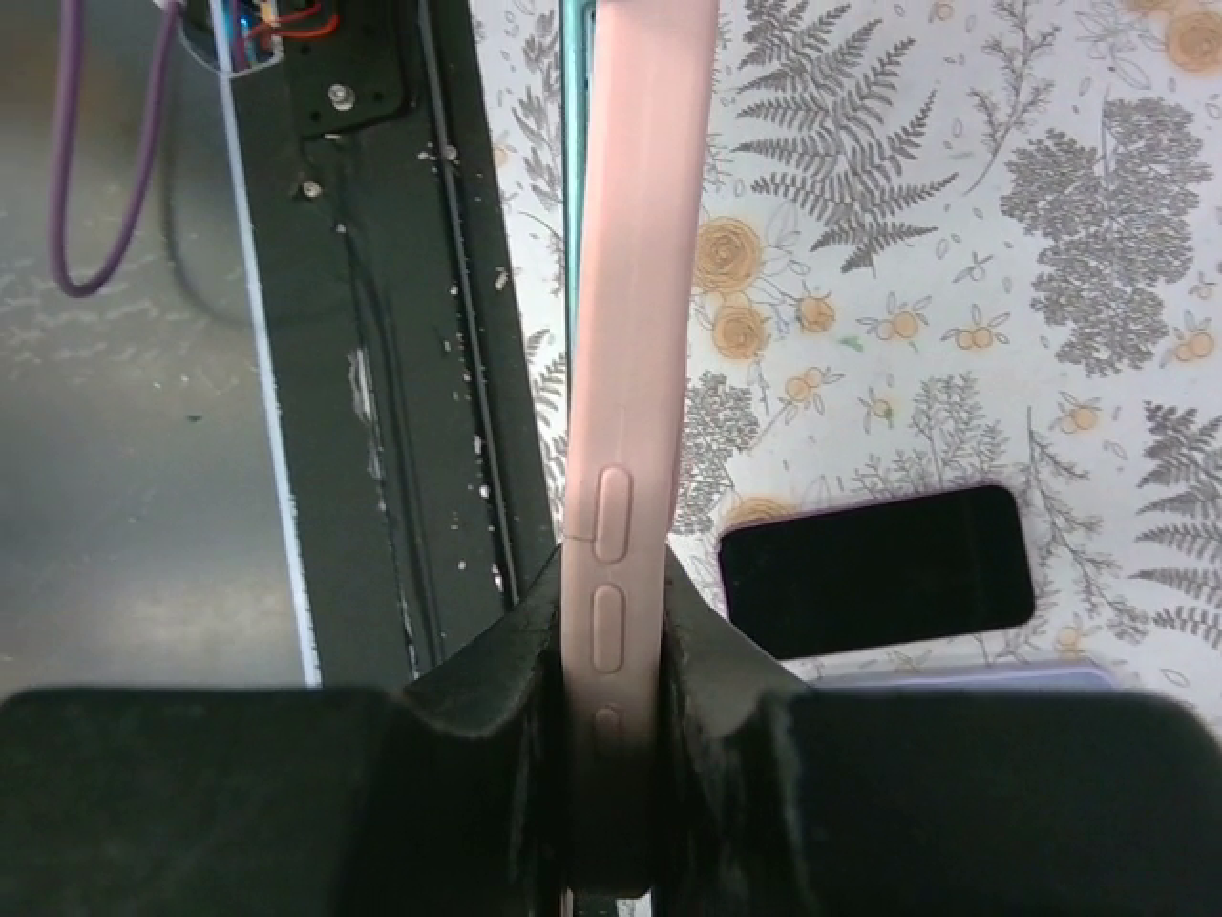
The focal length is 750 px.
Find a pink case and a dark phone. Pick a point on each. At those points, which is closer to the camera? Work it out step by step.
Pink case: at (652, 42), depth ≈ 7.5 cm
Dark phone: at (923, 568), depth ≈ 36.2 cm
Depths: 7.5 < 36.2
Closer to the camera: pink case
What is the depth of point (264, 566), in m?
0.44
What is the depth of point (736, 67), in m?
0.39
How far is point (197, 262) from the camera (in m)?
0.45
